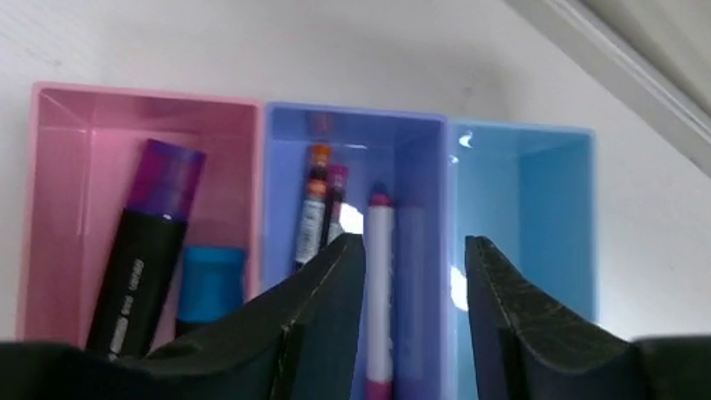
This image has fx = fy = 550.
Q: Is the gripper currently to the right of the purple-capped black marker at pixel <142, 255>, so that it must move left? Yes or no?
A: Yes
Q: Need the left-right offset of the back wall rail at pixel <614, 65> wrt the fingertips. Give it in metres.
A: Right: 0.128 m
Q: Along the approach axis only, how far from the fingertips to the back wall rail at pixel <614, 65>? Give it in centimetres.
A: 21.4 cm
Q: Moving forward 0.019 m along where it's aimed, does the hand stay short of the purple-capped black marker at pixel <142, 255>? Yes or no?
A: Yes
